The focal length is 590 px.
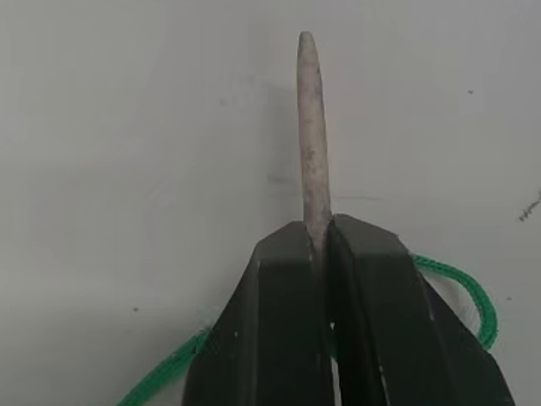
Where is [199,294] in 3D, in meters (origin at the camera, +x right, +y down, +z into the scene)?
(-0.013, 0.017, 0.109)

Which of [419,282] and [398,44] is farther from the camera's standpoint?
[398,44]

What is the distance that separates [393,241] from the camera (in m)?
0.082

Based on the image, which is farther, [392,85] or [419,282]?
[392,85]

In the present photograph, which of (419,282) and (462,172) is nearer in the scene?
(419,282)

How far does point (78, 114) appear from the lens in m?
0.121

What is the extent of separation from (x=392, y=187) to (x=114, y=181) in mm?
56

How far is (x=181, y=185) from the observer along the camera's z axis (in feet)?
0.383

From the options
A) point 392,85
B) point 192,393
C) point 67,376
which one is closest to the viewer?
point 192,393

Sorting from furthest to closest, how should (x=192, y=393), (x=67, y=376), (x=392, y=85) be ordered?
(x=392, y=85), (x=67, y=376), (x=192, y=393)

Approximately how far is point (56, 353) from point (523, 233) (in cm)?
9.3

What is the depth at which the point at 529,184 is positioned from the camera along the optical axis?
4.84 inches

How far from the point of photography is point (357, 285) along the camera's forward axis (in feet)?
0.237

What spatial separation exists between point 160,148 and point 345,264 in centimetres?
5.6

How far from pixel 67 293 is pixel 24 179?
0.99 inches

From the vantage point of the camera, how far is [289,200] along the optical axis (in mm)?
117

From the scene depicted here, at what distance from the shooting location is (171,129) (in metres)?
0.121

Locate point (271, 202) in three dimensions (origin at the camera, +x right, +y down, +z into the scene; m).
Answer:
(0.000, 0.000, 0.116)

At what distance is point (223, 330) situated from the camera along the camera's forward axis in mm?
71

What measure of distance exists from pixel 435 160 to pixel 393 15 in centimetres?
3.7

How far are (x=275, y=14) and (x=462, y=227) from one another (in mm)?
63

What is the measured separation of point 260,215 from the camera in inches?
4.54

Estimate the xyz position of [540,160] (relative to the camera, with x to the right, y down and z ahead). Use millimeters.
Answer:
(58, -9, 125)
